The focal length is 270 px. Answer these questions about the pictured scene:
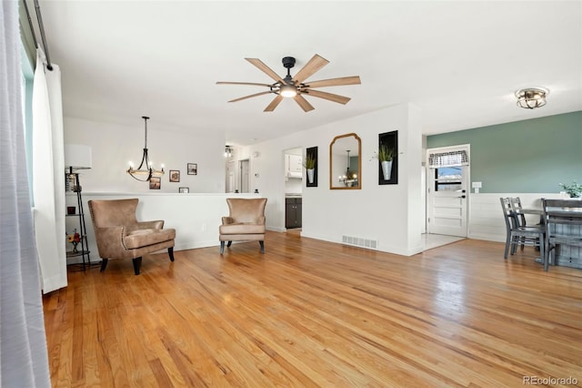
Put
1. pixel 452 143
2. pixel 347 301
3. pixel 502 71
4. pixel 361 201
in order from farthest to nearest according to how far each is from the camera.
pixel 452 143
pixel 361 201
pixel 502 71
pixel 347 301

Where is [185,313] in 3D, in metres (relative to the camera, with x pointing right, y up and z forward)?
(-0.92, -1.04, 2.34)

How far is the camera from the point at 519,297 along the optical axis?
8.90ft

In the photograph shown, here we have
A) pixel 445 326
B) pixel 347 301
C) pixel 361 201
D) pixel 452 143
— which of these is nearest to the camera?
pixel 445 326

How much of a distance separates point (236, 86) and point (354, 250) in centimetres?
334

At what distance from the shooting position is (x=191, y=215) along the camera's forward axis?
509 centimetres

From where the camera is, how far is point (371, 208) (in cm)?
507

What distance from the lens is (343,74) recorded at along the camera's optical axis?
3334 millimetres

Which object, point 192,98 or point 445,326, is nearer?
point 445,326

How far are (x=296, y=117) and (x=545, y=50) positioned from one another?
3571 millimetres

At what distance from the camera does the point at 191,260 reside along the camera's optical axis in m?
4.18

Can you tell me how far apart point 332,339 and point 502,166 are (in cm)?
586

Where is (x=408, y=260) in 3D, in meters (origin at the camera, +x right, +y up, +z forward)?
(1.84, -1.03, 4.23)

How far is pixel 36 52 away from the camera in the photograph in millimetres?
2705

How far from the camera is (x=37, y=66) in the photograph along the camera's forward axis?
2654mm

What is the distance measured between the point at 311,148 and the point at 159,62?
3.85 m

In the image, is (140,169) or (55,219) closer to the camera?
(55,219)

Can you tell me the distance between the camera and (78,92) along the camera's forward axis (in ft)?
13.3

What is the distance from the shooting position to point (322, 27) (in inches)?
95.4

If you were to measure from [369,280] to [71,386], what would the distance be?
2789 mm

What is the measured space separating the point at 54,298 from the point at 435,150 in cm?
756

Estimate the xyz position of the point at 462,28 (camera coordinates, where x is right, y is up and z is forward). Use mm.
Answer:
(1556, 1498, 2453)

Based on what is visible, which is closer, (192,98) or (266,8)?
(266,8)
